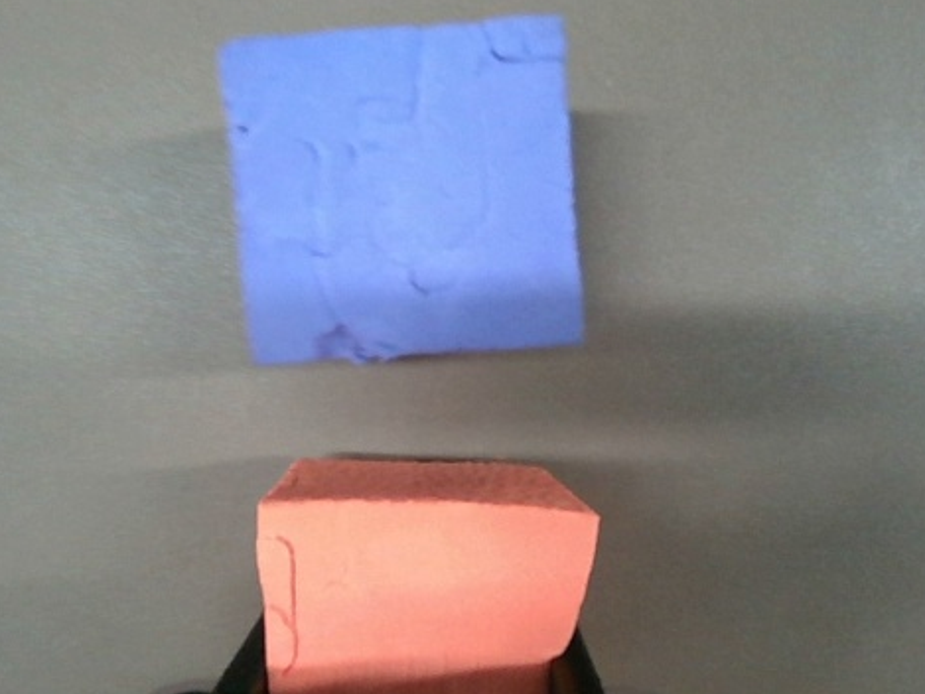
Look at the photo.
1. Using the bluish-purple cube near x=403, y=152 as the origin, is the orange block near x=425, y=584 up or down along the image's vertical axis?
down
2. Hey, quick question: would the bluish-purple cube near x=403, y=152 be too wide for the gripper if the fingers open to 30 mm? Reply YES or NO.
YES
